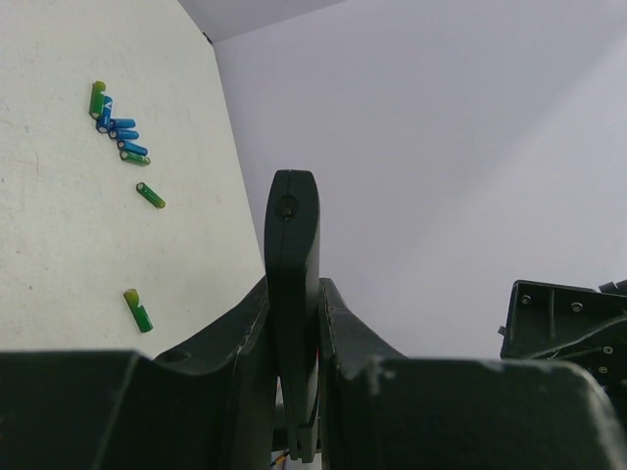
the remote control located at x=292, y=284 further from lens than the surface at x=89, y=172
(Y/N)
N
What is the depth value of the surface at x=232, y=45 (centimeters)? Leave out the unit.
90.1
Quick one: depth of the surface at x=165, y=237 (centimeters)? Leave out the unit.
45.3
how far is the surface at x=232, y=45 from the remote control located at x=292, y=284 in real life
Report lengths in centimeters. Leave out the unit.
95.3
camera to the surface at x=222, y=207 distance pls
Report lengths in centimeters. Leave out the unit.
67.7
